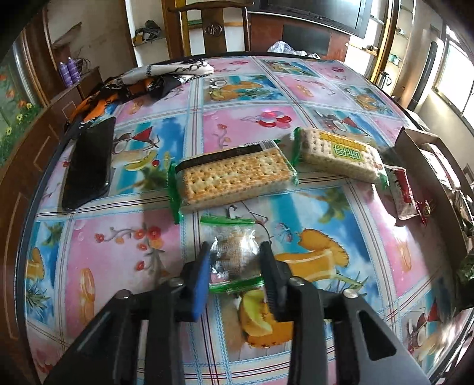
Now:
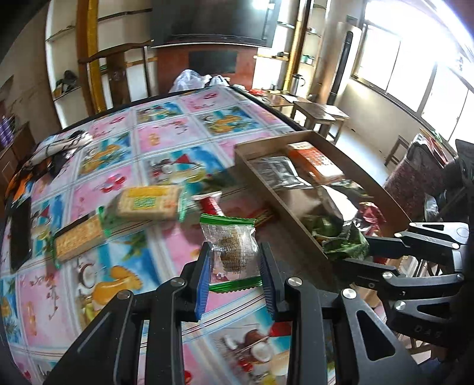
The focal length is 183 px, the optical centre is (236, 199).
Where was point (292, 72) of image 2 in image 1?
[379, 69]
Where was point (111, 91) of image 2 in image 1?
[205, 44]
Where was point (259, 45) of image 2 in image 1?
[352, 33]
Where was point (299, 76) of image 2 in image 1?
[386, 74]
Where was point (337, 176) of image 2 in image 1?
[458, 187]
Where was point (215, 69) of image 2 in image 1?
[307, 47]
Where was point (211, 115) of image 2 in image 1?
[349, 88]
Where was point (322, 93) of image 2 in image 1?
[404, 97]
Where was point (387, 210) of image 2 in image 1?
out of view
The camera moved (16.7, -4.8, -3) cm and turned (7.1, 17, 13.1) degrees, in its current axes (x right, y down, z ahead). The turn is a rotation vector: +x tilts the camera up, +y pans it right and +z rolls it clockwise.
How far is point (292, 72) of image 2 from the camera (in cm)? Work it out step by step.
Same point in image 1: (379, 69)
Lens distortion: too large to triangulate
Depth ≈ 188.2 cm
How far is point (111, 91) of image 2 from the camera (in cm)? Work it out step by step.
Same point in image 1: (205, 44)
Lens distortion: too large to triangulate
Depth ≈ 72.5 cm
